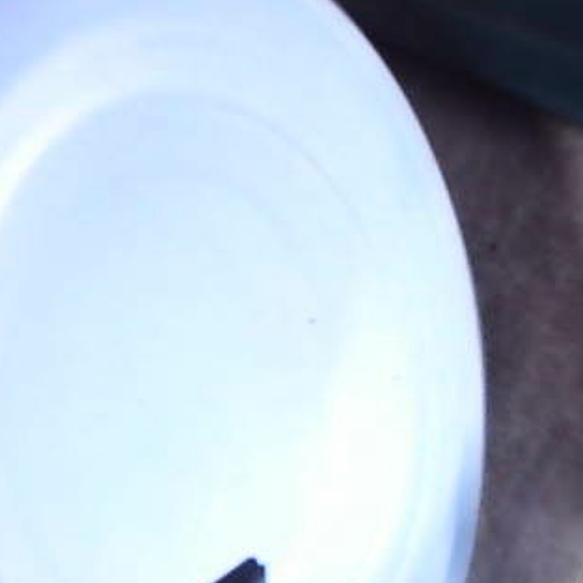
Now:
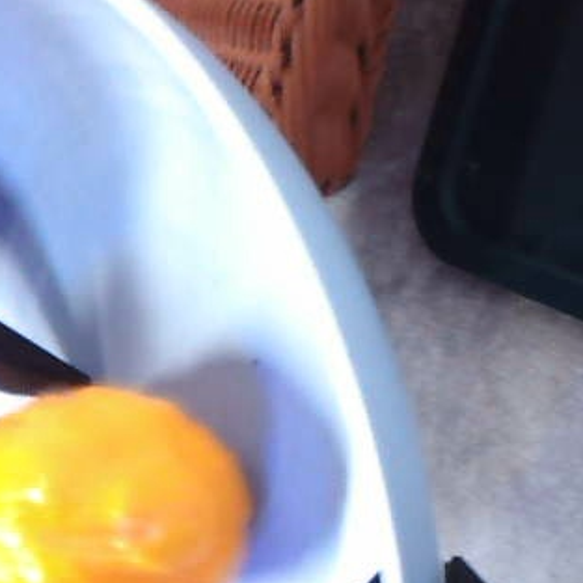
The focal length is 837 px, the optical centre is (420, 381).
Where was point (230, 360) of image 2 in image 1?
out of view
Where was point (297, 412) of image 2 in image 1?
out of view
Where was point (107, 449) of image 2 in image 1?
out of view
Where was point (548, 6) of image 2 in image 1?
out of view
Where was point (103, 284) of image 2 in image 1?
out of view
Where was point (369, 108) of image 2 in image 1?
out of view
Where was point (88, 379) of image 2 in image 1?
out of view
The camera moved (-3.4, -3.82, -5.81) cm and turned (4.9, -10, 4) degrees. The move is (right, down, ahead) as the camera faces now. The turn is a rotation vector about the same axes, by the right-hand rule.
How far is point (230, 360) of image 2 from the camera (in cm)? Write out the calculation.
Match in image 1: out of view, so can't triangulate
Depth ≈ 14.1 cm
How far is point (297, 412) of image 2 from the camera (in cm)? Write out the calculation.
Match in image 1: out of view, so can't triangulate
Depth ≈ 13.1 cm
